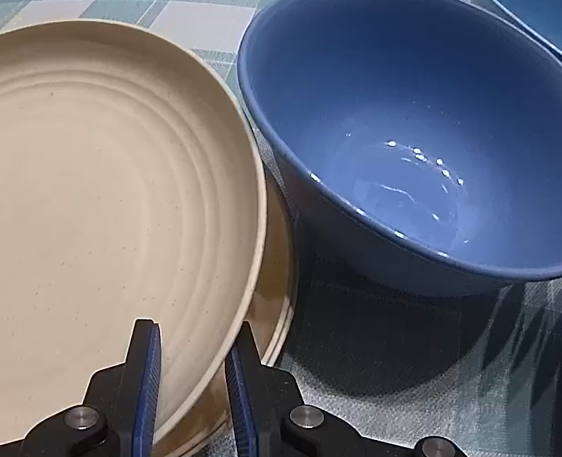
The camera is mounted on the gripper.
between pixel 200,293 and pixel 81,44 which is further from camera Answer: pixel 81,44
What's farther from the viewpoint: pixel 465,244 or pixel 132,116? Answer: Pixel 465,244 is deeper.
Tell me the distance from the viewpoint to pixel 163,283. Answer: Close to 13.9 cm.
